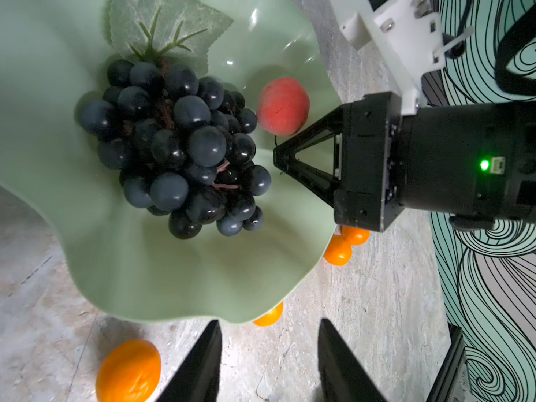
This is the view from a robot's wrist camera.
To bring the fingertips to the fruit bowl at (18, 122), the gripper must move 3.8 inches left, 2.6 inches up and 1.4 inches forward.
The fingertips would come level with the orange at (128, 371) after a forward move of 0.6 inches.
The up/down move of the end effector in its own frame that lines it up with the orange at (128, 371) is 2.0 inches down.
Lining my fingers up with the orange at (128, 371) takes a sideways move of 2.9 inches left.
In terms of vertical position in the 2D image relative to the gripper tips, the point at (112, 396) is further down.
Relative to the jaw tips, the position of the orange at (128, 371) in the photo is lower.
